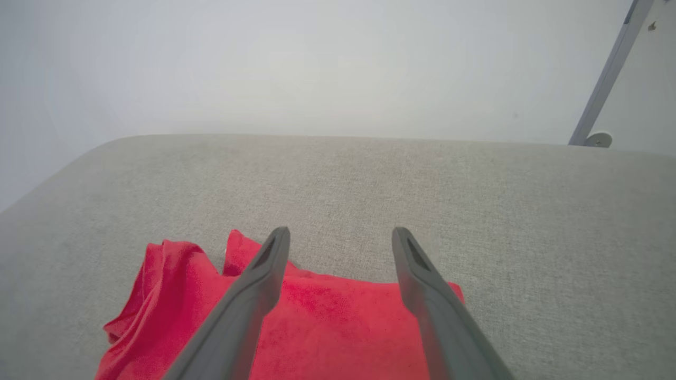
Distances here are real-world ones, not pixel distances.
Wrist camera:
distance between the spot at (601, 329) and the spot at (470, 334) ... 18 centimetres
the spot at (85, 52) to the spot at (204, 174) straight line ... 61 centimetres
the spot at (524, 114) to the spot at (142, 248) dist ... 61 centimetres
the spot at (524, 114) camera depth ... 46 centimetres
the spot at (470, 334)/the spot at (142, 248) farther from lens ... the spot at (142, 248)
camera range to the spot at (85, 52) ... 62 centimetres
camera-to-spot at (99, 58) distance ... 63 centimetres
